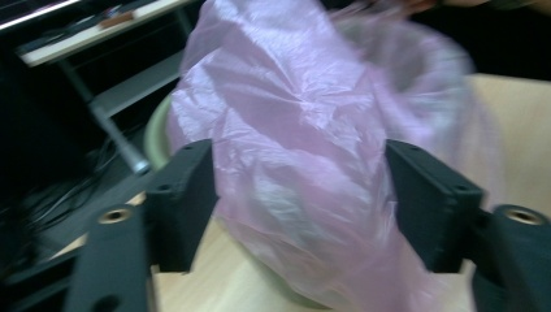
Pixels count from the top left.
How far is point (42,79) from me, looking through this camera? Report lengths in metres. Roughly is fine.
1.45 metres
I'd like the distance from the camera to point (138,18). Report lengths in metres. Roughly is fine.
1.30 metres
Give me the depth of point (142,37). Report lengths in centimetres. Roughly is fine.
177 centimetres
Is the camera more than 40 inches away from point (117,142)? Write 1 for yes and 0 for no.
1
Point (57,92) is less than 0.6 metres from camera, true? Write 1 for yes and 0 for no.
0
